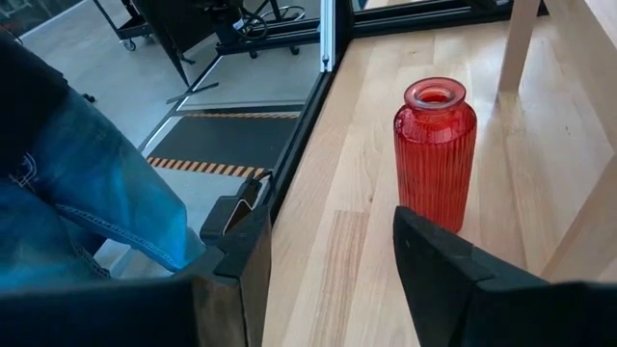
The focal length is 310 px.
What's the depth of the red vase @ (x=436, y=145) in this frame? Depth: 0.194 m.
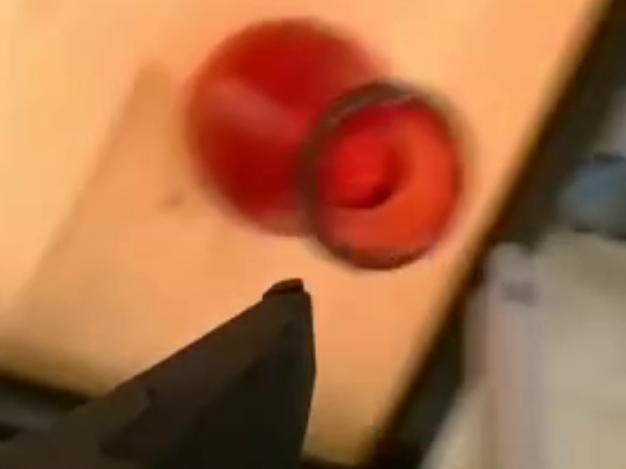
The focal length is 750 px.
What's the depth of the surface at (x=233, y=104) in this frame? Depth: 0.222 m.
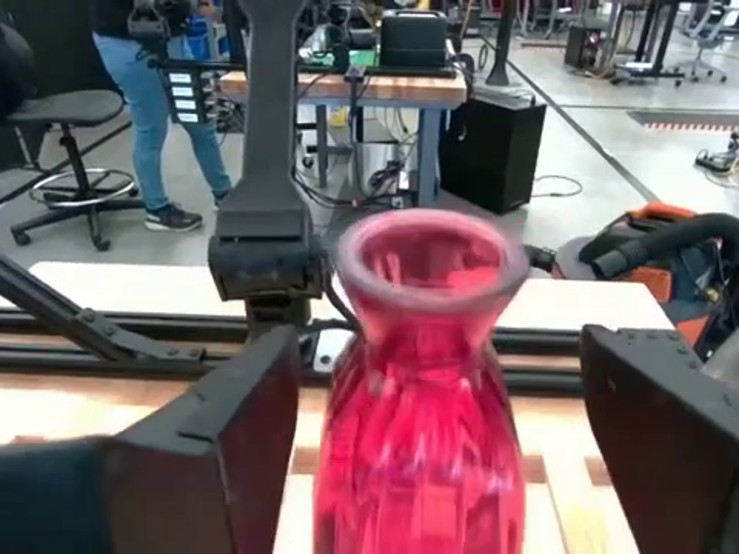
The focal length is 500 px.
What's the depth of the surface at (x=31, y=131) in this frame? Depth: 3.130 m.
